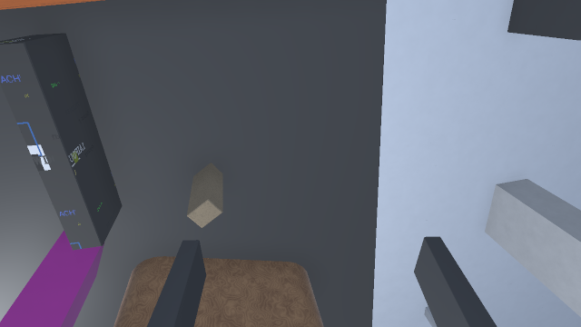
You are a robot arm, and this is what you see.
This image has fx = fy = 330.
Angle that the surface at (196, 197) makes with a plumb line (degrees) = 0
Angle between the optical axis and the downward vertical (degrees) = 28
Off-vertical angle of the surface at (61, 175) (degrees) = 90
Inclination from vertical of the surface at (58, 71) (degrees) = 0
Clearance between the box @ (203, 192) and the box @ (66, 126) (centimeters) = 9
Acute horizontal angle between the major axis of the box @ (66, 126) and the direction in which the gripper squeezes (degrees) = 88
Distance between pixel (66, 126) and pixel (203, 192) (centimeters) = 14
